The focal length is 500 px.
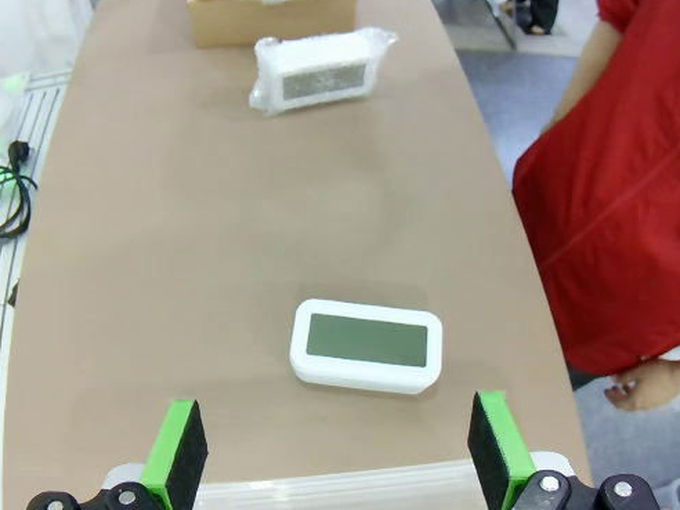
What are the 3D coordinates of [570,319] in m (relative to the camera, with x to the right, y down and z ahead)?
(0.326, 0.090, 0.660)

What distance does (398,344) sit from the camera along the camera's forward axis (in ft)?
1.467

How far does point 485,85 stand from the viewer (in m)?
2.025

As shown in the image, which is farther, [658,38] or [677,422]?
[677,422]

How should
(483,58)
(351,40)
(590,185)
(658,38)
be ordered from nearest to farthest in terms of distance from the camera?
1. (658,38)
2. (590,185)
3. (351,40)
4. (483,58)

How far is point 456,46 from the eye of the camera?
2151mm

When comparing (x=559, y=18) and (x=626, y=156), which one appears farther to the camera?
(x=559, y=18)

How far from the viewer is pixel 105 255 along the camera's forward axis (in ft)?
1.733

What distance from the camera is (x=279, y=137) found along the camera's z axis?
0.621 m

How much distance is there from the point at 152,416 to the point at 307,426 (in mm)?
150

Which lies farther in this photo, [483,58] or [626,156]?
[483,58]

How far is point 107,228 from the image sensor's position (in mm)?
546

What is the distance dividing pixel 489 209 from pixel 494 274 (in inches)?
3.43

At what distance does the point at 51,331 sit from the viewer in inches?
18.89

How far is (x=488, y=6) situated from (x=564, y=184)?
2189 millimetres

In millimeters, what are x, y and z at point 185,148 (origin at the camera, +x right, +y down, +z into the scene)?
(-194, -135, 607)

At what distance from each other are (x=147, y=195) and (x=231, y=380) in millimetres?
251

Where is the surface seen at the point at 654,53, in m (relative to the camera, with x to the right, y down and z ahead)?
(0.342, -0.221, 0.442)

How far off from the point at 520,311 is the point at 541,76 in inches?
76.65

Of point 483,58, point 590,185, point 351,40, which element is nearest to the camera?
point 590,185

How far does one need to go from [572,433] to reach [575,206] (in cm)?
28.2

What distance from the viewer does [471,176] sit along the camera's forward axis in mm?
606

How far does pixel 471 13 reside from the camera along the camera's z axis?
2314mm
